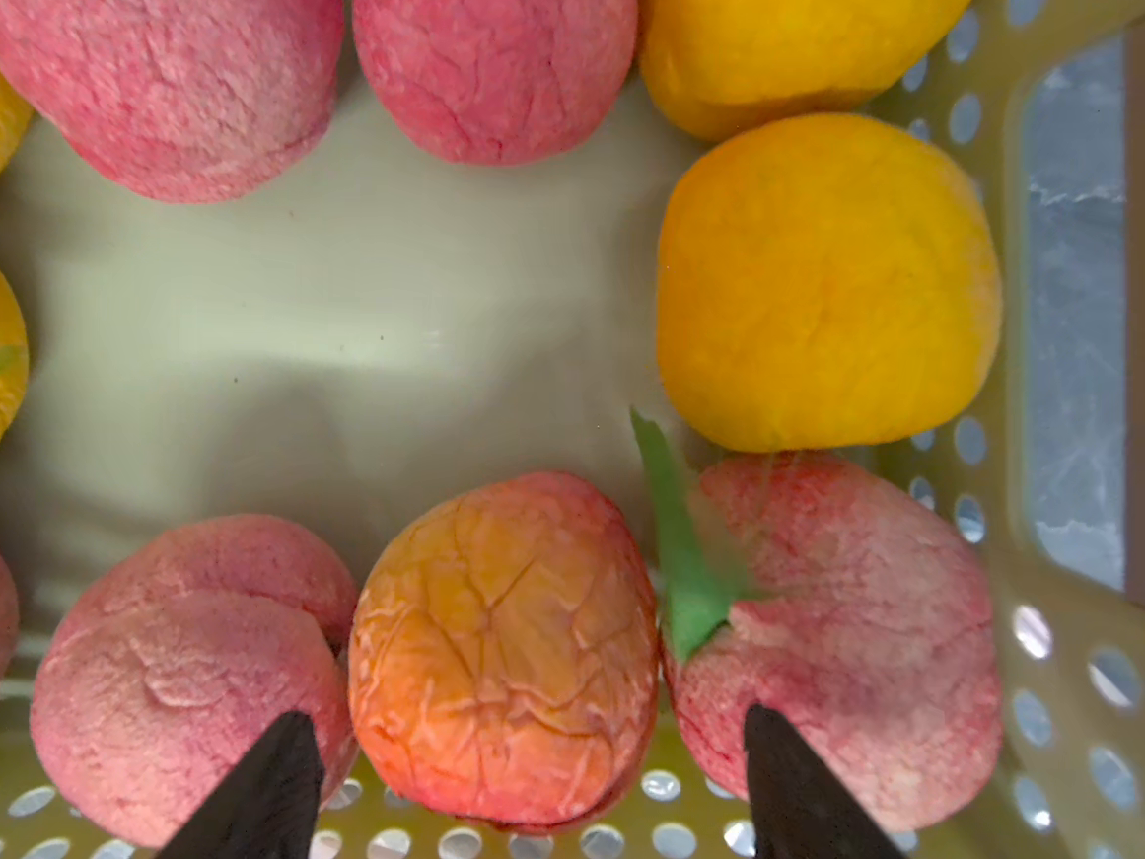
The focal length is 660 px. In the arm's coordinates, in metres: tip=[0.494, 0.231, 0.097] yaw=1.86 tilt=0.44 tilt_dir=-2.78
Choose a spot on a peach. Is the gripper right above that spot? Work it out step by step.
Peach: at (506, 657)
Going straight down, the gripper lands at: (536, 678)
Error right in the picture ≈ -0.005 m
Error up in the picture ≈ 0.003 m
Picture right, in the arm's axes = (cos(yaw), sin(yaw)) = (cos(1.86), sin(1.86)) = (-0.285, 0.958)
Picture up, in the arm's axes = (-sin(yaw), cos(yaw)) = (-0.958, -0.285)
Move = error right × picture right + error up × picture up = -0.005 × (-0.285, 0.958) + 0.003 × (-0.958, -0.285) = (-0.001, -0.006) m
Target = tip + move = (0.494, 0.231) + (-0.001, -0.006) = (0.493, 0.225) m
Distance to move = √((-0.001)² + (-0.006)²) = 0.006 m
Lined up (within 0.02 m)? 0.006 < 0.02, so yes
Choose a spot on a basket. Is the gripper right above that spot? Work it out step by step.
Basket: at (368, 340)
Going straight down, the gripper lands at: (536, 678)
Error right in the picture ≈ -0.044 m
Error up in the picture ≈ 0.055 m
Picture right, in the arm's axes = (cos(yaw), sin(yaw)) = (cos(1.86), sin(1.86)) = (-0.285, 0.958)
Picture up, in the arm's axes = (-sin(yaw), cos(yaw)) = (-0.958, -0.285)
Move = error right × picture right + error up × picture up = -0.044 × (-0.285, 0.958) + 0.055 × (-0.958, -0.285) = (-0.040, -0.058) m
Target = tip + move = (0.494, 0.231) + (-0.040, -0.058) = (0.454, 0.173) m
Distance to move = √((-0.040)² + (-0.058)²) = 0.070 m
Lined up (within 0.02 m)? 0.070 ≥ 0.02, so no
